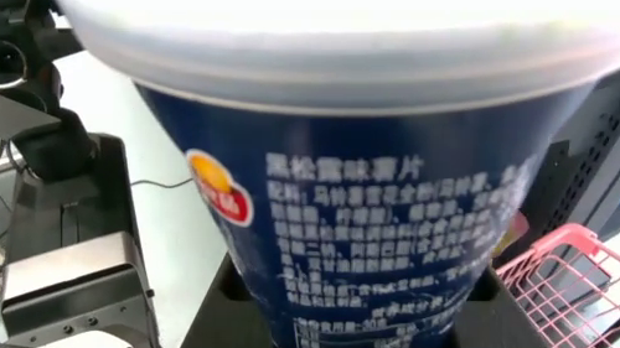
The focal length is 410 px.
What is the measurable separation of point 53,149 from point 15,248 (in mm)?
128

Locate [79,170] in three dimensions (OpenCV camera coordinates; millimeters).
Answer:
(-308, -5, 541)

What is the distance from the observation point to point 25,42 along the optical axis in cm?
43.8

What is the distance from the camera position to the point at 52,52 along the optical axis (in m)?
0.464

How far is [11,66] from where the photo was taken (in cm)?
44.7

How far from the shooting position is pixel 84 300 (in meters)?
0.438

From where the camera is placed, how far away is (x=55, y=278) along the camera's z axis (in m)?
0.438

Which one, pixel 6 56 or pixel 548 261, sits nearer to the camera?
pixel 6 56

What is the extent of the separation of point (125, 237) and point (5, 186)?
166.6 centimetres

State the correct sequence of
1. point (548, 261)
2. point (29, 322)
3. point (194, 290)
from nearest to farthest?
point (29, 322) → point (548, 261) → point (194, 290)

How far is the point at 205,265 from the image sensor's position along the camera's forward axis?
1.409 m

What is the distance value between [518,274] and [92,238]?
0.556 m

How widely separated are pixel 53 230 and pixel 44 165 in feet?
0.303

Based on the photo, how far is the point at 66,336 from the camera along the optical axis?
0.424m

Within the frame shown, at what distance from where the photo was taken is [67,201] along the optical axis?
515mm

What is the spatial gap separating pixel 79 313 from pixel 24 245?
0.112 m

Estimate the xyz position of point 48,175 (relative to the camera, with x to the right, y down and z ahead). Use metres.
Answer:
(-0.342, 0.002, 0.529)

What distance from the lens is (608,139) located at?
454mm

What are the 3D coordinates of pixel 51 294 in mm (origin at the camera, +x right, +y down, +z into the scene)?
(-280, 130, 431)

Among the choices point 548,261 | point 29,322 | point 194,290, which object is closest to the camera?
point 29,322

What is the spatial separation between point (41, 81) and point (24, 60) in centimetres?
2.8

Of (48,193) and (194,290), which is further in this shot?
(194,290)
